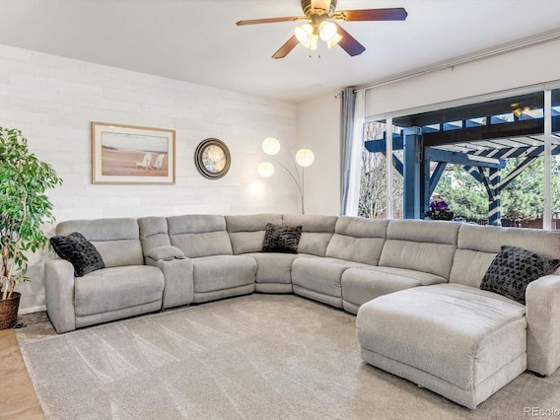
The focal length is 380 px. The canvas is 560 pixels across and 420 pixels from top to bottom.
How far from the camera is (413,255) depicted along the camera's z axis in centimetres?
392

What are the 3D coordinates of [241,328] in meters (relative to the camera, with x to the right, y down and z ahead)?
(-0.35, 1.06, 3.38)

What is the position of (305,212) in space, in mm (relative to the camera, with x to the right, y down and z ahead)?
(410, 40, 6213)

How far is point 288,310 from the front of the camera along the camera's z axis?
3.93 metres

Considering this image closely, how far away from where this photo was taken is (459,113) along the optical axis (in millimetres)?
4467

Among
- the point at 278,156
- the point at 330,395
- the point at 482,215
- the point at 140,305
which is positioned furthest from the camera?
the point at 278,156

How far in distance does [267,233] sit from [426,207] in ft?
6.77

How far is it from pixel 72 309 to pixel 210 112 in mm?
3076

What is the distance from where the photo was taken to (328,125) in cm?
569

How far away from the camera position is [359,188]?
17.5 feet

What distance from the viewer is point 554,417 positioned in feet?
6.85

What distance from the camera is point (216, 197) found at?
17.5 ft

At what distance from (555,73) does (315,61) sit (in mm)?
2301

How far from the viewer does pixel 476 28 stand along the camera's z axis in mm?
3405

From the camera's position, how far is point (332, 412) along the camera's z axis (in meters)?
2.10

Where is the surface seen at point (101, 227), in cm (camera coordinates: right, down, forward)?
(-193, 19, 404)

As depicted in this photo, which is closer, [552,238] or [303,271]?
[552,238]

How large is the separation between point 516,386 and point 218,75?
4.23 metres

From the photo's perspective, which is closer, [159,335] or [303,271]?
[159,335]

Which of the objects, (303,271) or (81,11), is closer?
(81,11)

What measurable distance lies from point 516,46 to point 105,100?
4.37 m

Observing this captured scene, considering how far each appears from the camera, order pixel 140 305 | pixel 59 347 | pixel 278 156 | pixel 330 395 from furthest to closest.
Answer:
pixel 278 156 > pixel 140 305 > pixel 59 347 > pixel 330 395

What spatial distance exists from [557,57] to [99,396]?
465cm
